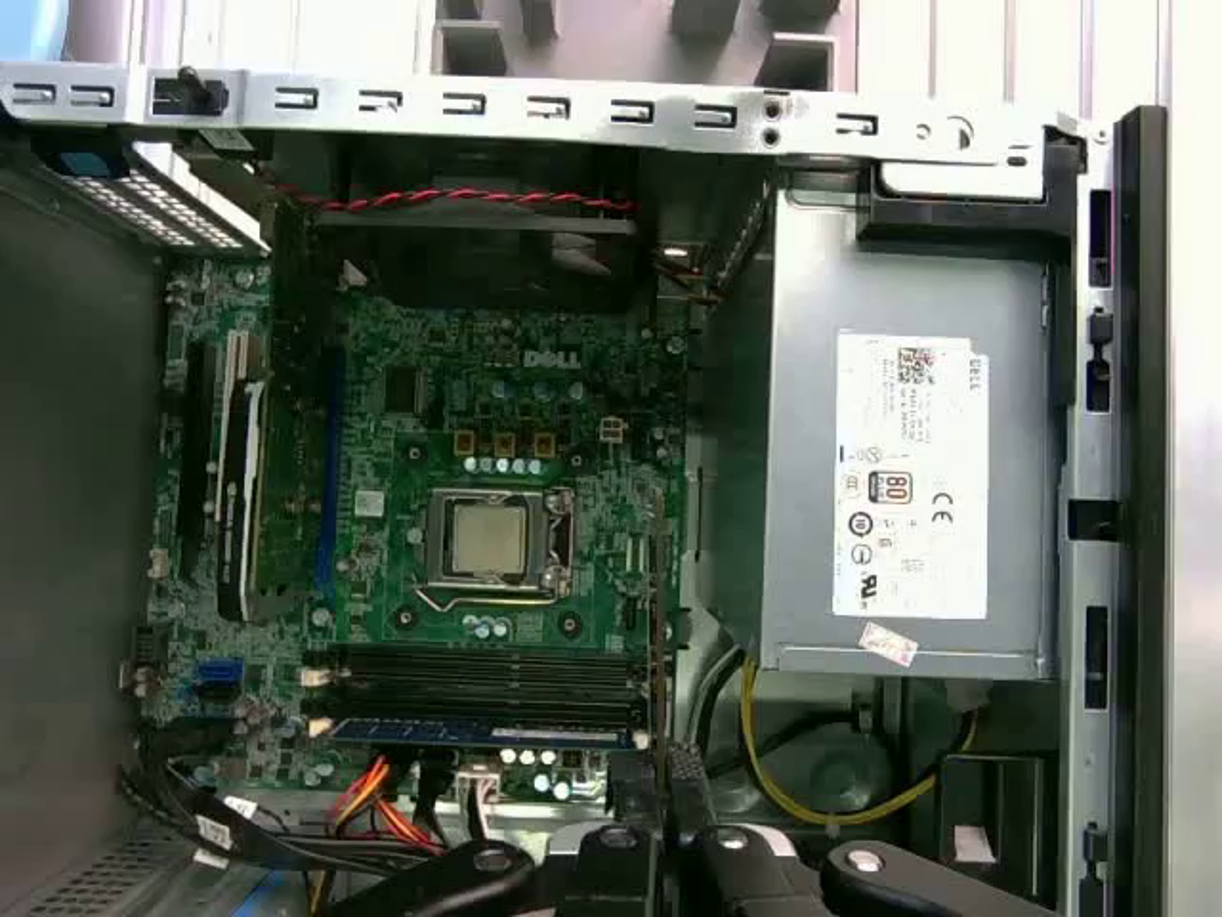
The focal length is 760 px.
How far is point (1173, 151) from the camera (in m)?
0.20
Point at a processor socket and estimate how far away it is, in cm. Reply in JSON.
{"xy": [493, 535], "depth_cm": 34.2}
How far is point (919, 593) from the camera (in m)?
0.21
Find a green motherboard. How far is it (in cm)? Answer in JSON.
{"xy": [478, 419], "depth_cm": 35.0}
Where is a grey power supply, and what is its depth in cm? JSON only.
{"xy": [917, 478], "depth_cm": 20.8}
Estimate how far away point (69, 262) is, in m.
0.30
